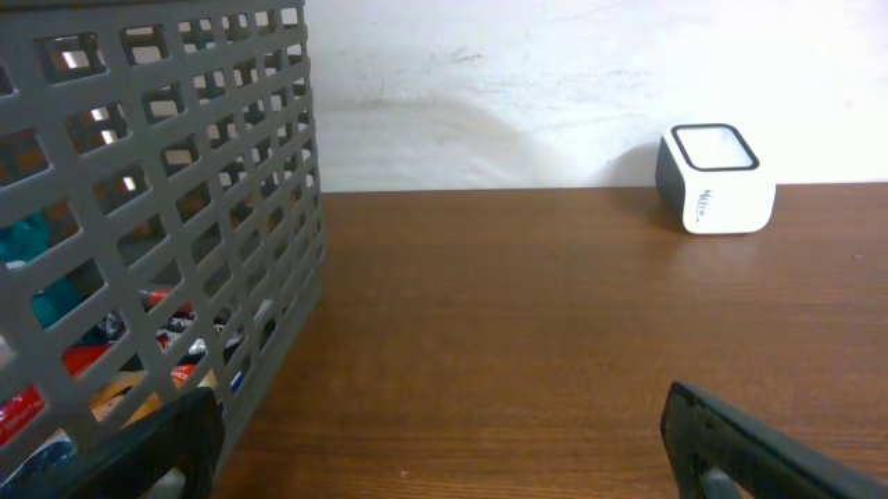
fingertip plane to the basket @ column 217, row 201 = 14.9 cm.
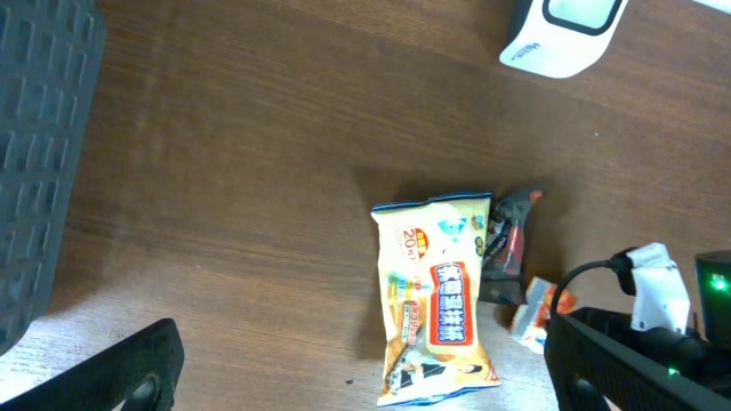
fingertip plane to the packet @ column 504, row 281 = 25.6 cm.
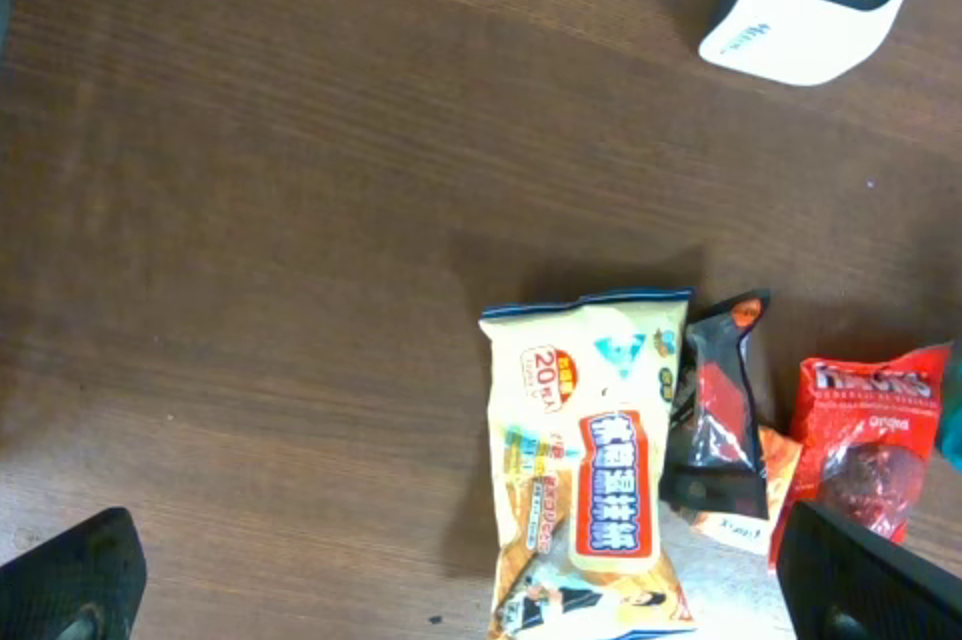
fingertip plane to the red snack packet @ column 867, row 421 = 26.0 cm.
